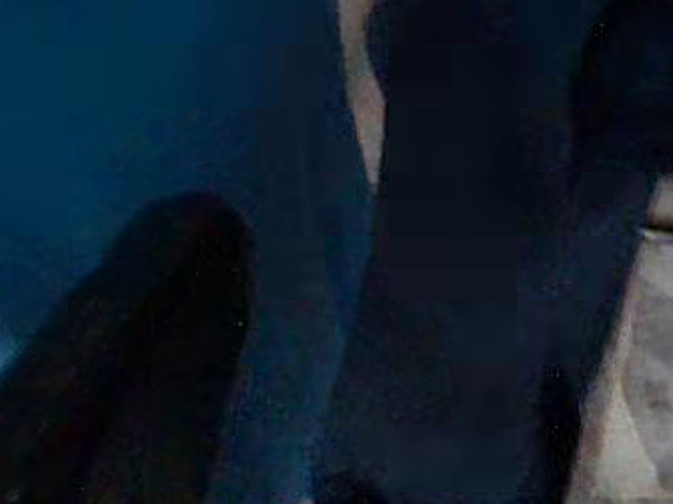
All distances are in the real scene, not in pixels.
Between point <625, 429> and point <5, 425>, the distance is 0.766 m.
Between point <605, 413> and point <163, 219>, the lens is nearest to point <163, 219>.
In this image, the depth of point <5, 425> is roughly 0.063 m.
In this image, the depth of point <625, 429> is roughly 0.752 m.
In this photo, of point <215, 363> and point <645, 467>, the more distant one is point <645, 467>.
The z-distance from the camera to point <215, 219> is 0.092 m.
